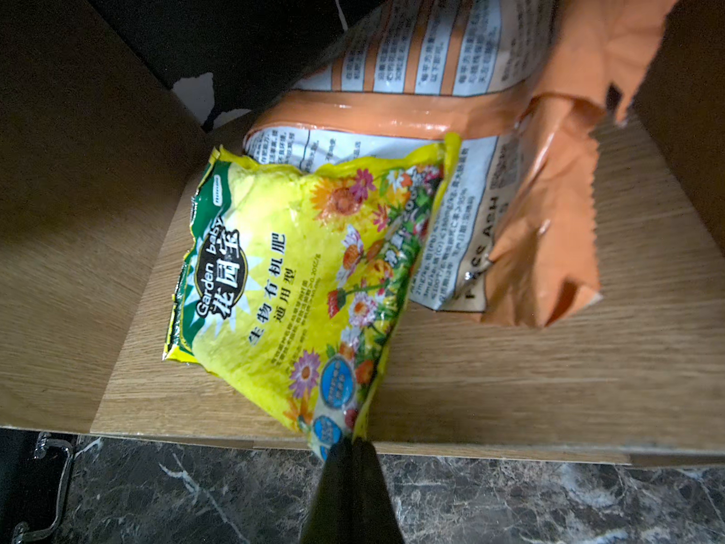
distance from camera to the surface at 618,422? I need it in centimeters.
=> 9.1 cm
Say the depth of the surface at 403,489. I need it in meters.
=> 0.249 m
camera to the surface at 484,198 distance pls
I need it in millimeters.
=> 101 mm
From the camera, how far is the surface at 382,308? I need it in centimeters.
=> 9.8 cm
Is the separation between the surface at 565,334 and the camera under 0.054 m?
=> no
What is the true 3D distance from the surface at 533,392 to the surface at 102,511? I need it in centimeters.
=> 50.8 cm
